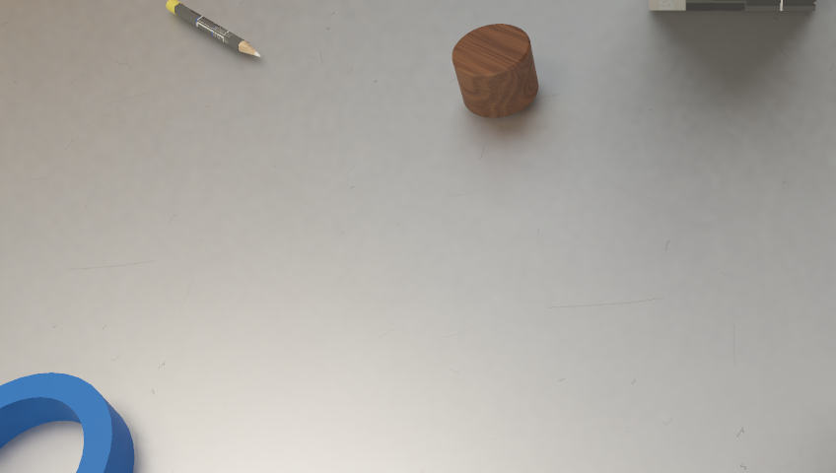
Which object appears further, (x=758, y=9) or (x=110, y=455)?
(x=758, y=9)

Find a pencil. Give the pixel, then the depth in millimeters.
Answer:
(211, 28), 704 millimeters

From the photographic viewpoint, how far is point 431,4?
675 mm

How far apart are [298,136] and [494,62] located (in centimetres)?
13.7

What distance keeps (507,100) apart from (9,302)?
1.051ft

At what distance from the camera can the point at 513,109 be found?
0.580 meters

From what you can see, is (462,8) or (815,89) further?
(462,8)

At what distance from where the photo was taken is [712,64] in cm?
57.1

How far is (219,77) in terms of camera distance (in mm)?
679

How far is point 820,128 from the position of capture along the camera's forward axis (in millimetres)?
520

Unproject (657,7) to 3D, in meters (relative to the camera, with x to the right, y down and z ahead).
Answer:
(0.150, -0.144, 0.611)

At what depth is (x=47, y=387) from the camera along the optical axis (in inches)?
19.71

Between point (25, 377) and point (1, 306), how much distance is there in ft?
0.301

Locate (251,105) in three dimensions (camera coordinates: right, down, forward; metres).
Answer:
(-0.111, -0.087, 0.650)

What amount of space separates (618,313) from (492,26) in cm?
20.5

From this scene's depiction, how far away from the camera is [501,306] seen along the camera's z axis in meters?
0.495

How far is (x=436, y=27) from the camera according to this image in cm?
65.7

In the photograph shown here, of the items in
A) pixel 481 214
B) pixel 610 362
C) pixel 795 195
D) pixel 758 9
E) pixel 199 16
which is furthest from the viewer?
pixel 199 16
